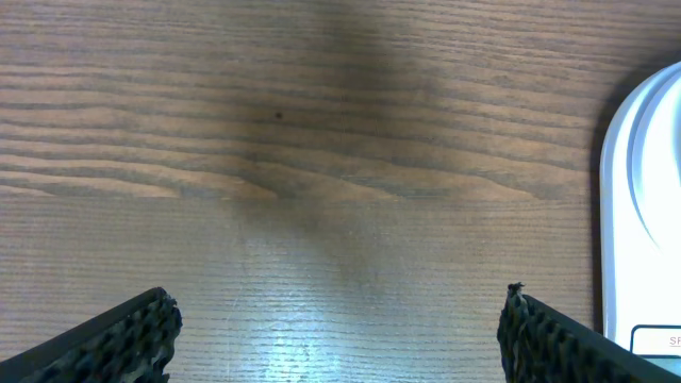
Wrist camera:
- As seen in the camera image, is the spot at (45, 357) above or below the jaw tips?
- Below
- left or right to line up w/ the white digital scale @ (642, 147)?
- Right
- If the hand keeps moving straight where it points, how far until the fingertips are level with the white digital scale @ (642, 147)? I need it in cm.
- About 11.4 centimeters
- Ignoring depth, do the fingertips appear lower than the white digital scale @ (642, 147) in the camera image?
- Yes
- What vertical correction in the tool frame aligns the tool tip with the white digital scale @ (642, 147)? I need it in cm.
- Up: 1.0 centimeters
